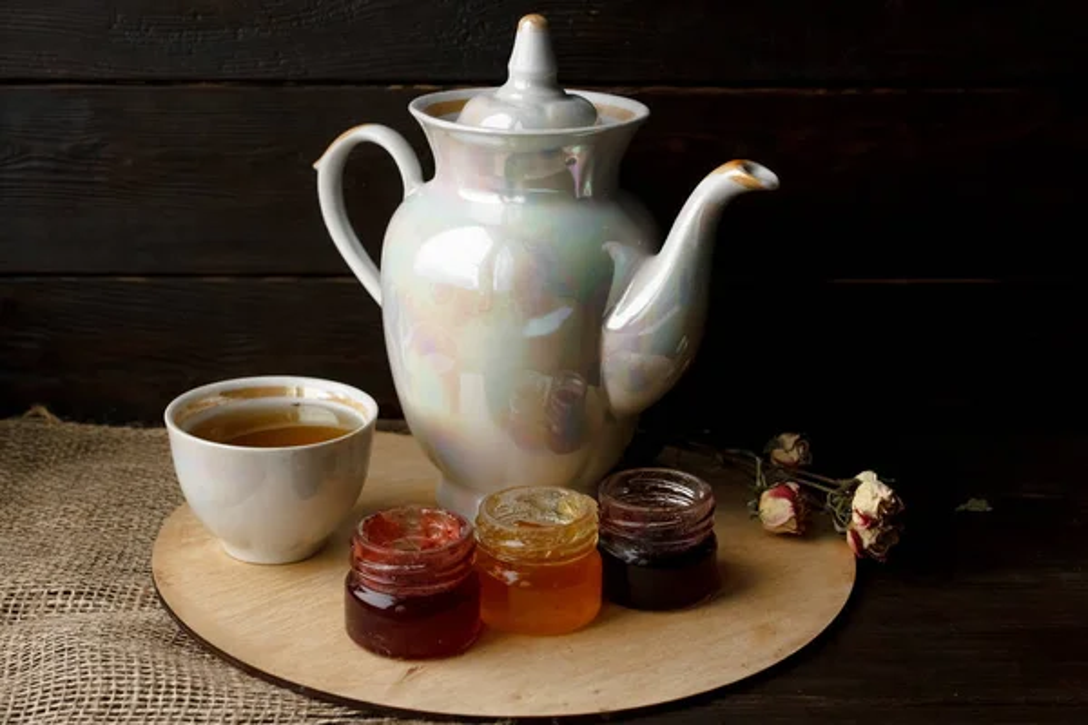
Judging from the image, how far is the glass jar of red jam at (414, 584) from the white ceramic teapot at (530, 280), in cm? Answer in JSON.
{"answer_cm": 14.1}
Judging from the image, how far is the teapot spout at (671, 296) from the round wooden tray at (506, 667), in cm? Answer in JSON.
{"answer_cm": 17.5}
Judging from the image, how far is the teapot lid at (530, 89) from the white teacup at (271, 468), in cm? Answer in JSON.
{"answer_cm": 19.7}
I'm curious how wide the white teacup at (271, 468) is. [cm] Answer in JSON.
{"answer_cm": 8.4}
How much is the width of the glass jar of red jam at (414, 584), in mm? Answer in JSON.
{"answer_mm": 53}
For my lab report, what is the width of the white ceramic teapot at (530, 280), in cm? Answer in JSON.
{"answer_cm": 20.1}
